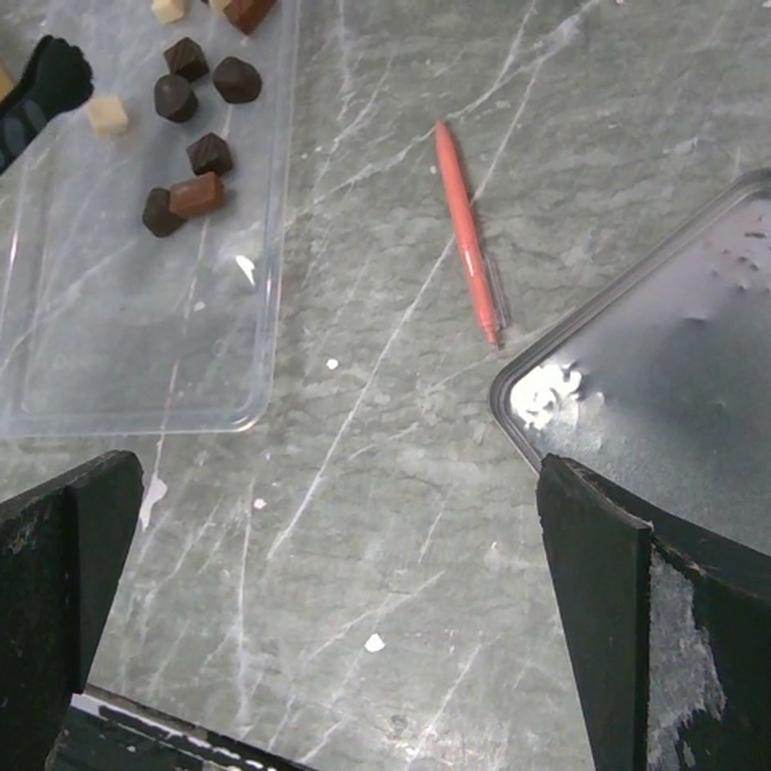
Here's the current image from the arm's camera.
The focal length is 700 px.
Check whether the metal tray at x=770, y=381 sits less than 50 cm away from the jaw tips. Yes.
